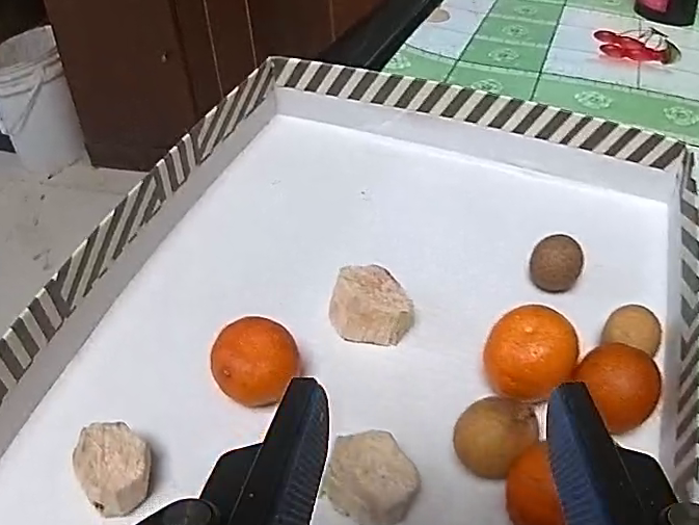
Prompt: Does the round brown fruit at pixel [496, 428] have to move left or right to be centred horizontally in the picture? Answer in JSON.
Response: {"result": "left"}

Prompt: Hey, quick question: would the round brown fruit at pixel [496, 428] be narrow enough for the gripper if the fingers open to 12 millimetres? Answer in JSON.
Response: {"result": false}

